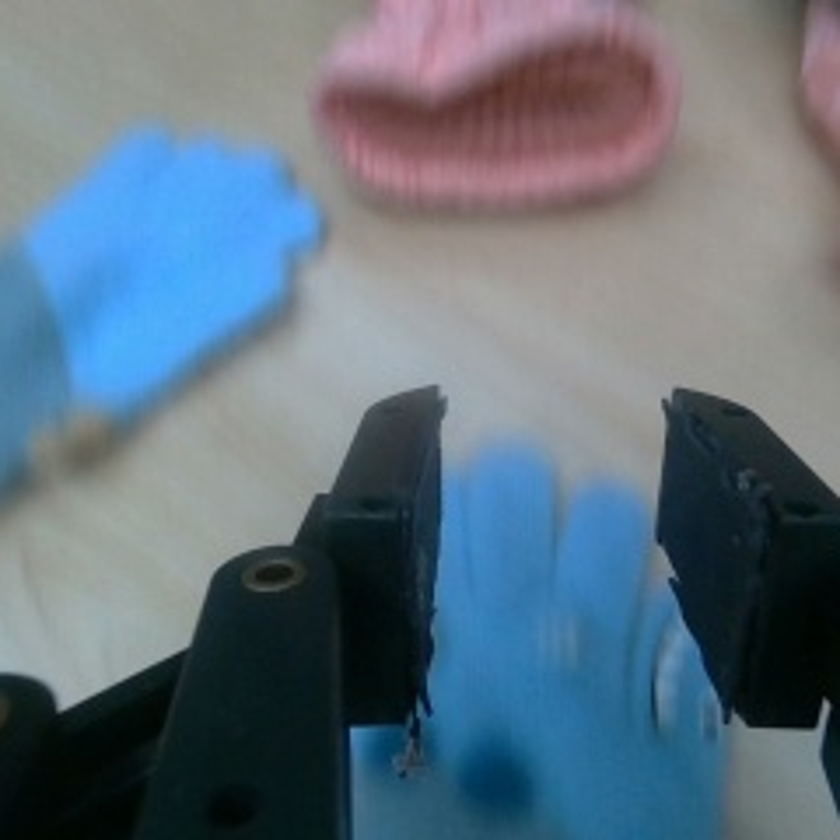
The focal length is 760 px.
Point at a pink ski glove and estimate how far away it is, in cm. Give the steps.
Location: (498, 103)
Endpoints: (316, 105), (677, 105)
Span in pixels = 677 − 316 = 361 px
Actual span ≈ 9.7 cm
Distance from the camera = focal length × actual span / span in pixels = 760 × 9.7 / 361 = 20.4 cm
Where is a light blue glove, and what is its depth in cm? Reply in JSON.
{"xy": [138, 278], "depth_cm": 20.0}
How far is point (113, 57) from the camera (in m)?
0.268
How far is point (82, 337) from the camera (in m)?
0.188
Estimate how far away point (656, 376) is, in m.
0.197
